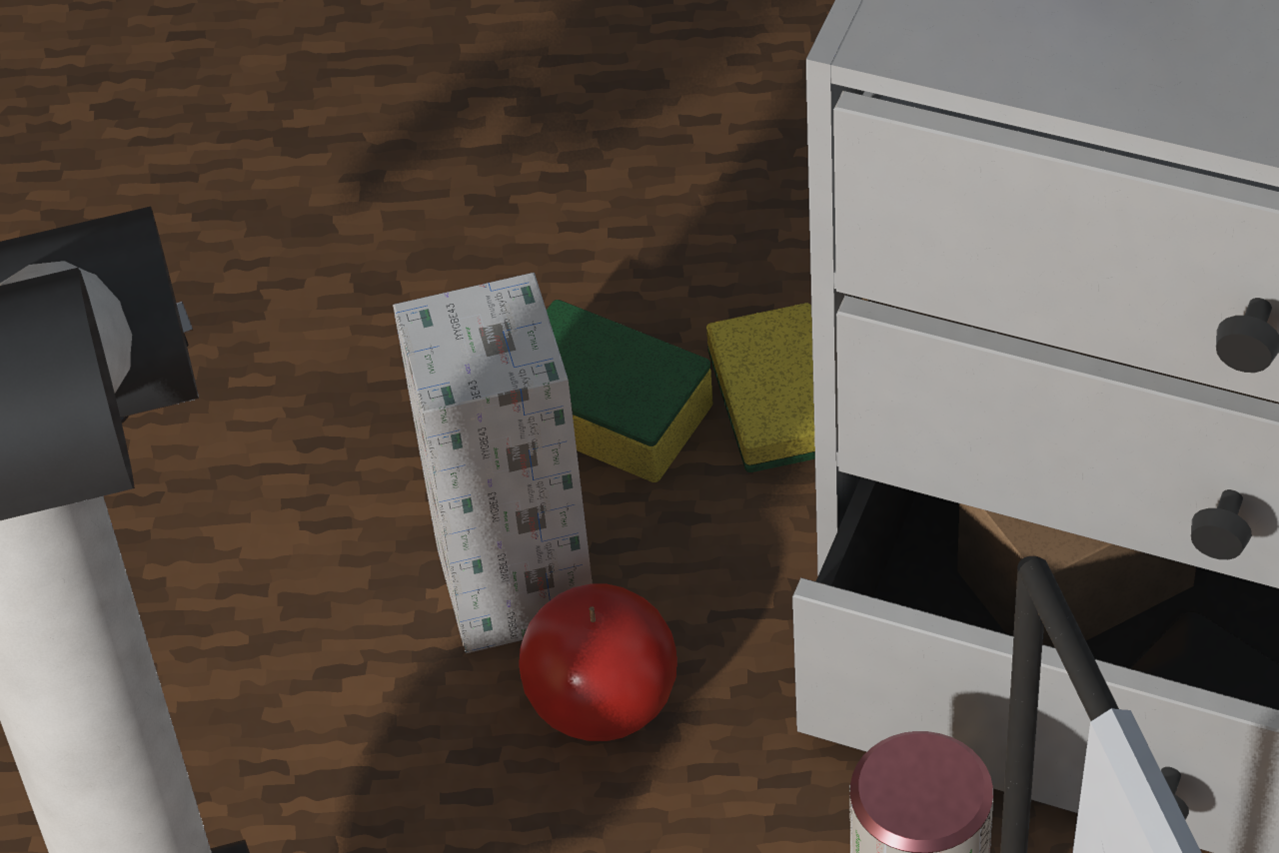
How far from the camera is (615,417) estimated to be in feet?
5.564

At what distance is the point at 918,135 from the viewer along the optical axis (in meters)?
1.325

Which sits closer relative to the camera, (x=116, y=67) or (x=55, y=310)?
(x=55, y=310)

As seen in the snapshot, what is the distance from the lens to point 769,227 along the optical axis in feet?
6.001

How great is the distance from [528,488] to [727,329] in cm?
23.6

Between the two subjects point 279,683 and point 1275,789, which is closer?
point 1275,789

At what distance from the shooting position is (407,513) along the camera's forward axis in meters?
1.711

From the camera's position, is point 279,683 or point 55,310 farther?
point 279,683

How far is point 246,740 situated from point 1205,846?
1.617ft

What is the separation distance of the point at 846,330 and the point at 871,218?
0.081m

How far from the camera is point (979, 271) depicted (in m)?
1.377

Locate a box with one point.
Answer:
(496, 453)

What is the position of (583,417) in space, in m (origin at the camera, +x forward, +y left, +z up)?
(1.701, 0.031, 0.005)

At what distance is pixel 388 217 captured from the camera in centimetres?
185.2

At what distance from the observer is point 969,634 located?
4.856 ft

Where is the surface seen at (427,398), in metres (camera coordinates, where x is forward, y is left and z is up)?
(1.498, 0.102, 0.014)

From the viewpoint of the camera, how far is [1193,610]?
162.4cm

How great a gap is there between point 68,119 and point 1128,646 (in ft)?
2.434
